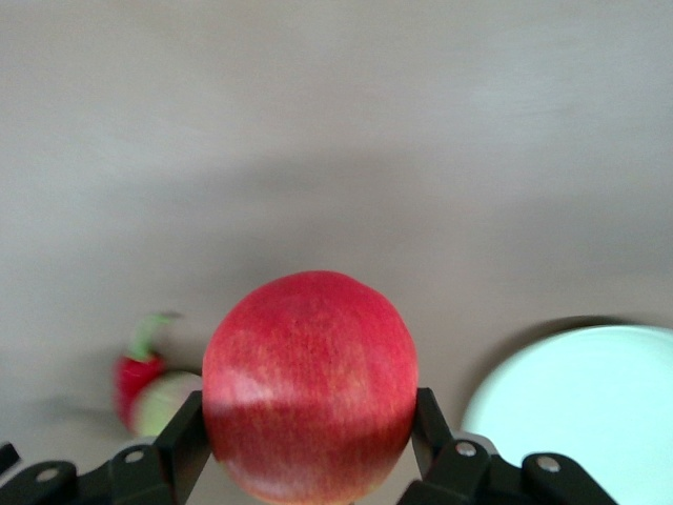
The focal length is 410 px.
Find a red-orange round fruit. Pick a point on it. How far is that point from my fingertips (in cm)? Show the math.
Where the fingertips would meet: pixel (312, 402), depth ≈ 16.4 cm
Red-orange round fruit: pixel (311, 367), depth ≈ 11.9 cm
Ahead = object depth − fingertip depth = 11.9 − 16.4 = -4.5 cm
Right of the fingertips ≈ 0.3 cm
Down from the fingertips ≈ -2.7 cm
Distance = √(ahead² + right² + down²) = √((-4.5)² + 0.3² + (-2.7)²) = 5.3 cm
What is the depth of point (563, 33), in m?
0.29
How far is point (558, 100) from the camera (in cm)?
30.5
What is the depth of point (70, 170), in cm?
38.7
